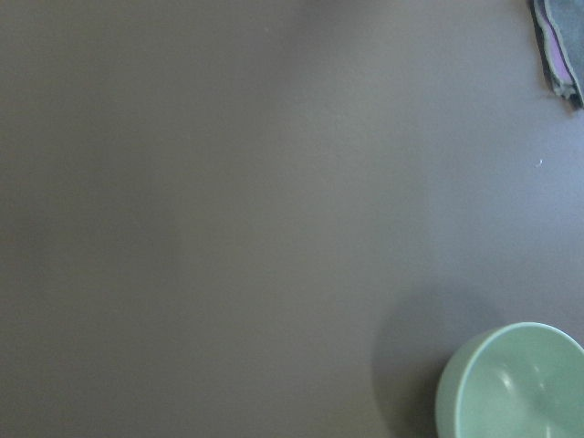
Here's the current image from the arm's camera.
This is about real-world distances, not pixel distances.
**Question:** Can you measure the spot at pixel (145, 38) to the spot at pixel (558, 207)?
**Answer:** around 37.1 cm

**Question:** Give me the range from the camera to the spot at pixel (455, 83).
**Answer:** around 37.1 cm

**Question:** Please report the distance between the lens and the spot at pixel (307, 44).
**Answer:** around 33.7 cm

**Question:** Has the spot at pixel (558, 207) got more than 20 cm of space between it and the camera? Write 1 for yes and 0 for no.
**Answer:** 1

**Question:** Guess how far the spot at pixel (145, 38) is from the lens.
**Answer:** around 30.3 cm

